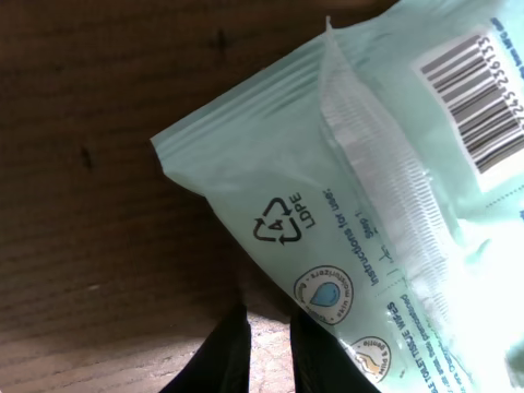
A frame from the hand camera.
offset from gripper axis to the mint-green packet: 20 millimetres to the right / 49 millimetres up
the mint-green packet distance from viewpoint: 65 millimetres
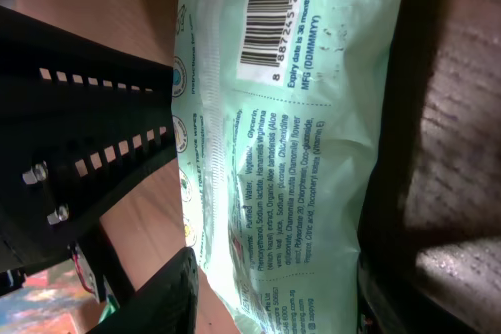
offset from gripper axis to the pale green packet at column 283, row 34: 4 millimetres to the right / 66 millimetres up
the pale green packet distance from viewpoint: 64 millimetres
